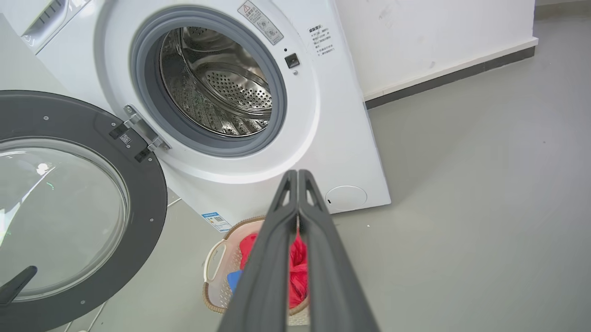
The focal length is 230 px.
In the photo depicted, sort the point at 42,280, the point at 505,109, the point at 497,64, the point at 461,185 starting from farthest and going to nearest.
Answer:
1. the point at 497,64
2. the point at 505,109
3. the point at 461,185
4. the point at 42,280

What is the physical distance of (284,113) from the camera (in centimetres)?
49.8

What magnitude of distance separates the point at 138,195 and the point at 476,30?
1.228 meters

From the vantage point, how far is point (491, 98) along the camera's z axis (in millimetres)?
782

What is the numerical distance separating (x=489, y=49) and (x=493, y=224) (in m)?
0.739

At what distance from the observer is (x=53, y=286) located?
1.359 ft

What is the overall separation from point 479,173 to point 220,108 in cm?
87.3

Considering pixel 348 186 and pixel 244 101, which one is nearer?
pixel 348 186

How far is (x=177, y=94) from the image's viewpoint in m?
0.745

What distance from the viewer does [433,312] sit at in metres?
0.440

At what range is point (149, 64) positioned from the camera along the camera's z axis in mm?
484

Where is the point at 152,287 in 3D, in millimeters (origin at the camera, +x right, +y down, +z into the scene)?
(-525, 470, 836)

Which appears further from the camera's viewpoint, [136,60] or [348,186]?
[348,186]

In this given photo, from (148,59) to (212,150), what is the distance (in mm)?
240

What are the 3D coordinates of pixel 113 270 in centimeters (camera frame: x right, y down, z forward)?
(-40.4, 24.4, 49.9)

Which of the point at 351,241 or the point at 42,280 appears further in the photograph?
the point at 351,241

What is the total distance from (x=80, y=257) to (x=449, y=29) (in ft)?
4.233

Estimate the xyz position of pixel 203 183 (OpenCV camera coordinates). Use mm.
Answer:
(-258, 61, 659)

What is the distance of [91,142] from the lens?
466 mm

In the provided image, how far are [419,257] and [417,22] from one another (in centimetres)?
81.7

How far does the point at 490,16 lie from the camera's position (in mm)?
783

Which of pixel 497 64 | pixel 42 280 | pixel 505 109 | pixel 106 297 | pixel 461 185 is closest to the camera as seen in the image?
pixel 42 280

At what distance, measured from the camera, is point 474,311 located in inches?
16.19
